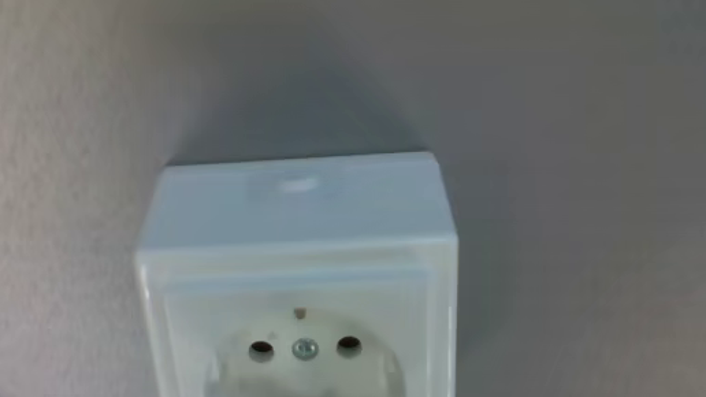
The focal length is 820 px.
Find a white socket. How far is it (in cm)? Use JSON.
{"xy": [293, 258], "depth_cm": 15.5}
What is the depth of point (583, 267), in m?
0.205
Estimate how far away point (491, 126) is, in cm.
18.8
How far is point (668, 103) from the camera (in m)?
0.184
